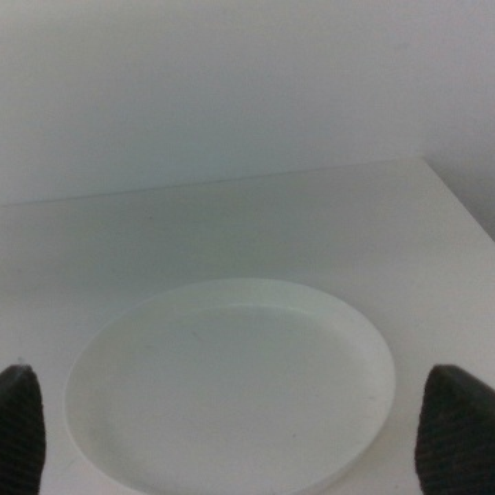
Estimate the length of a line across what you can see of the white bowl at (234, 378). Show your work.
Physical size ≈ 18.2 cm
Edge pixels: (68, 386), (395, 386)
Size in pixels = 395 - 68 = 327 px
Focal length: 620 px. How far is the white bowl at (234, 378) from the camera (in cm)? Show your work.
Distance from the camera = focal length · physical size / size in pixels = 620 · 18.2 / 327 = 34.5 cm
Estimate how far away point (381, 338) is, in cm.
35.8
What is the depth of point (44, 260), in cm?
53.9
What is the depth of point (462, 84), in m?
0.60
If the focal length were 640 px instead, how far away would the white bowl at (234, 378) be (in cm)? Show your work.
Distance from the camera = focal length · physical size / size in pixels = 640 · 18.2 / 327 = 35.6 cm
